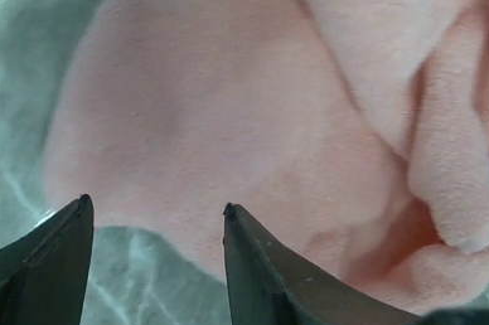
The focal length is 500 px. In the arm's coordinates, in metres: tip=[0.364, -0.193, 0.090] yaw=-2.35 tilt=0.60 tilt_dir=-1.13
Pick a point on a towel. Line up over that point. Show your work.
Towel: at (343, 59)
Spot straight below the gripper: (129, 148)
Gap right in the image ~ 0.083 m
Gap up in the image ~ 0.038 m
Image right, in the arm's axes = (cos(yaw), sin(yaw)) = (cos(-2.35), sin(-2.35)) = (-0.703, -0.711)
Image up, in the arm's axes = (-sin(yaw), cos(yaw)) = (0.711, -0.703)
Move = gap right * image right + gap up * image up = 0.083 * (-0.703, -0.711) + 0.038 * (0.711, -0.703) = (-0.031, -0.086) m
Goal = tip + move = (0.364, -0.193) + (-0.031, -0.086) = (0.333, -0.279) m
Length of the move = sqrt((-0.031)**2 + (-0.086)**2) = 0.091 m
Lined up already (within 0.02 m)? 0.091 >= 0.02, so no
